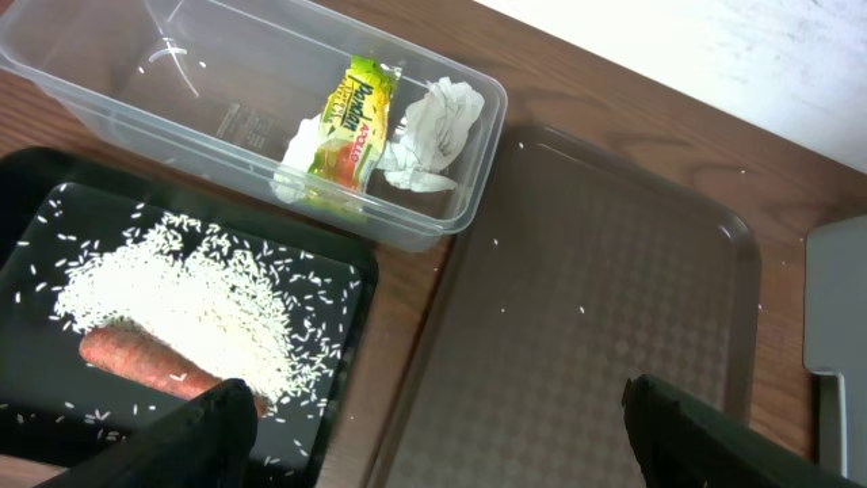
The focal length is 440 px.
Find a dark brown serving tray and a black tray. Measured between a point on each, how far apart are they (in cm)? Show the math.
Dark brown serving tray: at (598, 293), depth ≈ 40.7 cm
Black tray: at (46, 374), depth ≈ 30.1 cm
Offset in the image plane ≈ 42.2 cm
Depth offset = 40.7 − 30.1 = 10.6 cm
Total distance = √(offset in the image plane² + depth offset²) = √(42.2² + 10.6²) = 43.5 cm
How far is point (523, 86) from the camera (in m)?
0.46
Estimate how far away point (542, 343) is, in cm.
38.2
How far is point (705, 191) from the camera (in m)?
0.47
